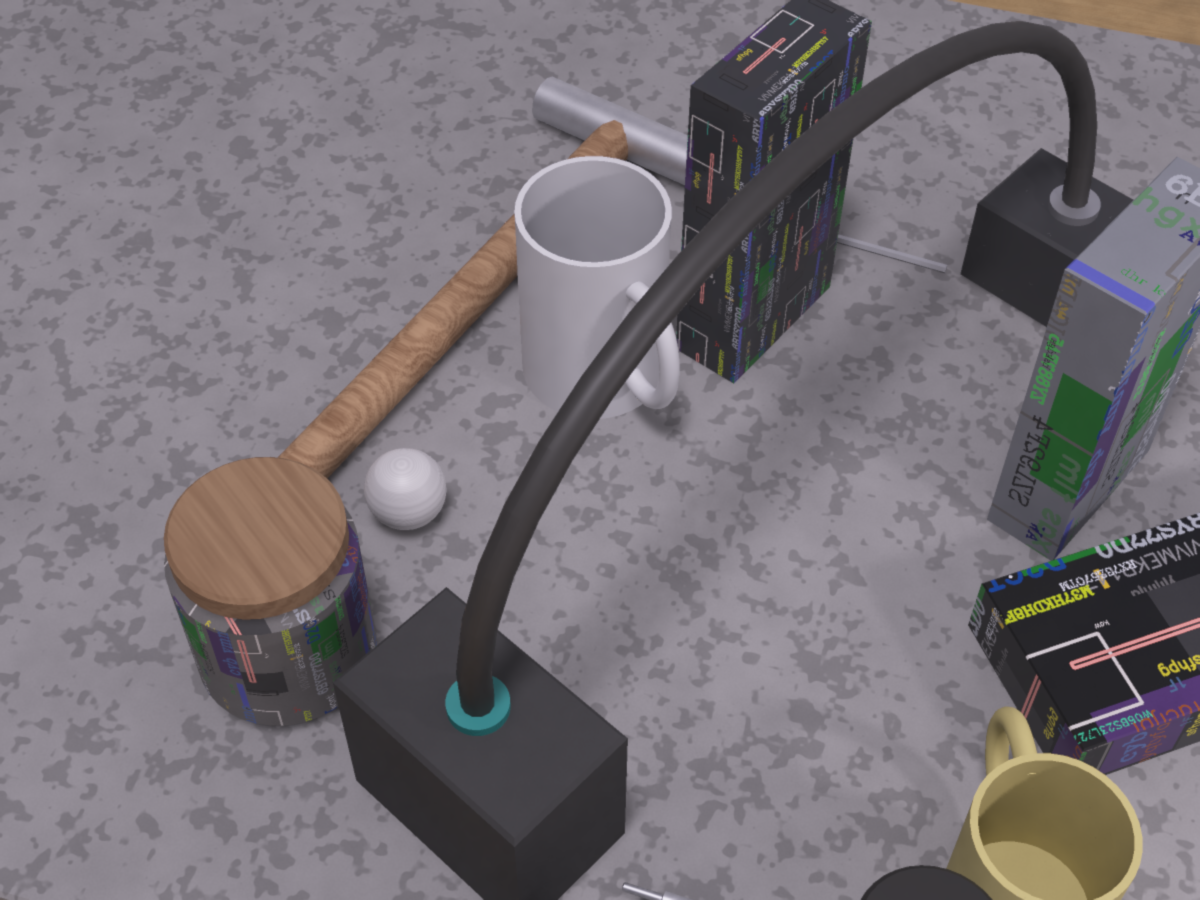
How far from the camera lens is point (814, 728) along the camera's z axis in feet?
2.543

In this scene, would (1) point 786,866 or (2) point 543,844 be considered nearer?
(2) point 543,844

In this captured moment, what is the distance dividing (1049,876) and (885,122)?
481mm

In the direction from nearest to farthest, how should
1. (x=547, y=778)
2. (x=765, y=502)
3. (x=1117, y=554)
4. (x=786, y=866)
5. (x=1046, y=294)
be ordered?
1. (x=547, y=778)
2. (x=786, y=866)
3. (x=1117, y=554)
4. (x=765, y=502)
5. (x=1046, y=294)

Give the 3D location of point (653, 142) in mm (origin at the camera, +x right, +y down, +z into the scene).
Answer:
(31, -176, 978)

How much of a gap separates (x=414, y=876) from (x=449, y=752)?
0.093 m

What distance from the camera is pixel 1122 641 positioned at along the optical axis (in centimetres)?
76.0

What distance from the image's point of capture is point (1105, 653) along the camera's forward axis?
29.77 inches

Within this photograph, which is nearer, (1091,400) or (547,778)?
(547,778)

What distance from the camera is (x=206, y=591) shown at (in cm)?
69.7

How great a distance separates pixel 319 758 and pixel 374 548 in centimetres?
11.5

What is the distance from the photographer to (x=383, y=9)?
3.574ft

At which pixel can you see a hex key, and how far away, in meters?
(892, 254), 0.953 meters

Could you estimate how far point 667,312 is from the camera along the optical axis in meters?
0.602

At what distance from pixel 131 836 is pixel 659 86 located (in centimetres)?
54.8

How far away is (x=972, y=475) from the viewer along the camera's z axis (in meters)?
0.863

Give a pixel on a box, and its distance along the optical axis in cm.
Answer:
(1105, 365), 72.3 cm

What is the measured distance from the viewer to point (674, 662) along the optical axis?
2.612 ft

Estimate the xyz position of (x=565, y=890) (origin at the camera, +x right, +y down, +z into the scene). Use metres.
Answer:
(-0.015, 0.186, 0.723)
